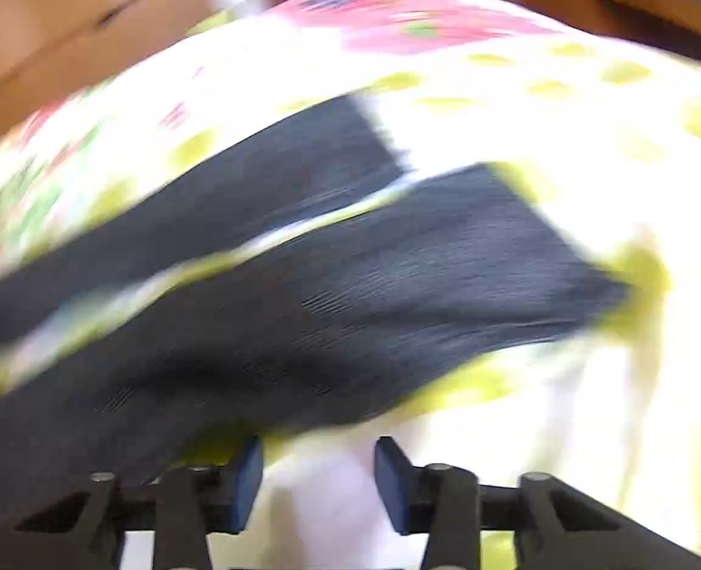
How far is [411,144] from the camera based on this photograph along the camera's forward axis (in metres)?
0.318

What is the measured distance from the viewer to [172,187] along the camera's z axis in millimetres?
368

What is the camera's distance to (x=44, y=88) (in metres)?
1.641

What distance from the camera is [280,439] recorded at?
173mm

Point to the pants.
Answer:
[296, 301]

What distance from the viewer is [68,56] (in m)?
1.609

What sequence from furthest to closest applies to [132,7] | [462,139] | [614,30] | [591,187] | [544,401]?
1. [132,7]
2. [614,30]
3. [462,139]
4. [591,187]
5. [544,401]

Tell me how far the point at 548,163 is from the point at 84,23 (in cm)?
214.9

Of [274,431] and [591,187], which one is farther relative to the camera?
[591,187]

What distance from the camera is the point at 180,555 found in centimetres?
5.5

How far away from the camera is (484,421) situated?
0.531 ft

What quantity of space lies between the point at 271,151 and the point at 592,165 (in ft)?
0.773

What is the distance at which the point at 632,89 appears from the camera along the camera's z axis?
0.334 m

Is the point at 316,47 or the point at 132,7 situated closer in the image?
the point at 316,47

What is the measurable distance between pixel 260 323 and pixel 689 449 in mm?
187

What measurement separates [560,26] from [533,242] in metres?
0.516

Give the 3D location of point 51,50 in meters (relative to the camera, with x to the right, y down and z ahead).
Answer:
(-1.327, -1.141, 1.557)

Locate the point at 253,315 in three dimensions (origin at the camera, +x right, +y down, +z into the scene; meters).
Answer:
(-0.042, 0.013, 0.194)
